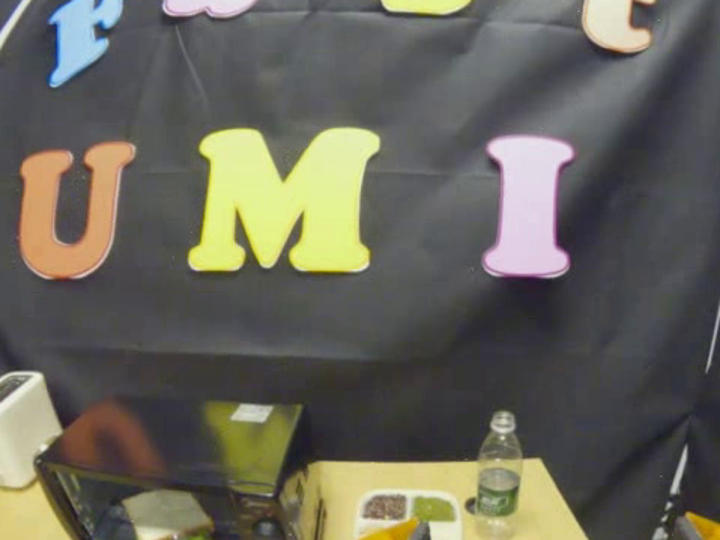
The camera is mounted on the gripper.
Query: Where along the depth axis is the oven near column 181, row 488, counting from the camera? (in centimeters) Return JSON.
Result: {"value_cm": 44.7}
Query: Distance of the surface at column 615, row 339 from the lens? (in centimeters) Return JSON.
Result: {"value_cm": 84.6}
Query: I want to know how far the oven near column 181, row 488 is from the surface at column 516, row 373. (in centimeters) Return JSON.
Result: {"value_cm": 65.9}
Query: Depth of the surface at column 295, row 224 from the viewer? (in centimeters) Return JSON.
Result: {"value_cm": 91.1}
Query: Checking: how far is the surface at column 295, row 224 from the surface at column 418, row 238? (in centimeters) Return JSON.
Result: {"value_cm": 23.6}
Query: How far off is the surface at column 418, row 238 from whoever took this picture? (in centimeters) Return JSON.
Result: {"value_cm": 87.5}
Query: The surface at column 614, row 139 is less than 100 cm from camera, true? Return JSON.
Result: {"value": true}
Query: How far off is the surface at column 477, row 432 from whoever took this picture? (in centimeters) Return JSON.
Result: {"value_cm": 87.6}
